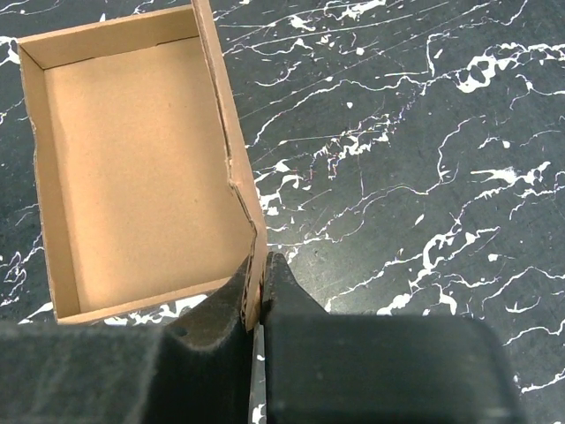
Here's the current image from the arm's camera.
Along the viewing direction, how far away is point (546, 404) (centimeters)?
25.5
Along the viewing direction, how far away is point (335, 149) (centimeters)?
29.0
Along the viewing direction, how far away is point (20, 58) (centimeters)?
26.8
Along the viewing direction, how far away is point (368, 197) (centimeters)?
28.3
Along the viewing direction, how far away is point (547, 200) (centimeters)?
28.8
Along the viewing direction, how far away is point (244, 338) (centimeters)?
9.1
